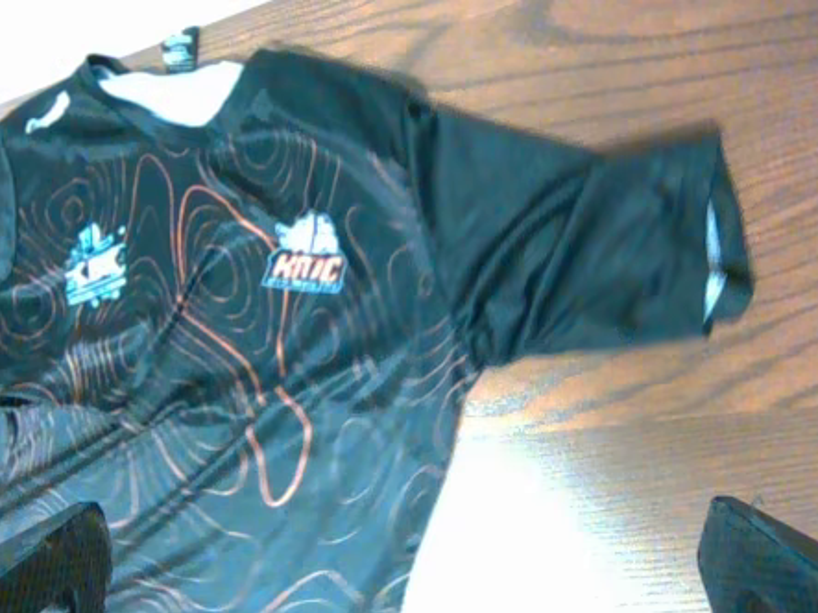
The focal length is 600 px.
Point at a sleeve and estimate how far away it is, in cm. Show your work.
Position in the image: (588, 248)
Edge pixels: (429, 235), (734, 191)
Size in the image = sqrt((734 - 429)^2 + (235 - 191)^2) = 308 px
Actual size: about 19.0 cm
Distance from the camera = focal length * actual size / size in the image = 600 * 19.0 / 308 = 37.0 cm
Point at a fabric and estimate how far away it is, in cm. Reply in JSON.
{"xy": [235, 292], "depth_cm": 47.2}
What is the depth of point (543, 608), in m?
0.388
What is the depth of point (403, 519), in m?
0.422
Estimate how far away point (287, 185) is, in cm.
45.7
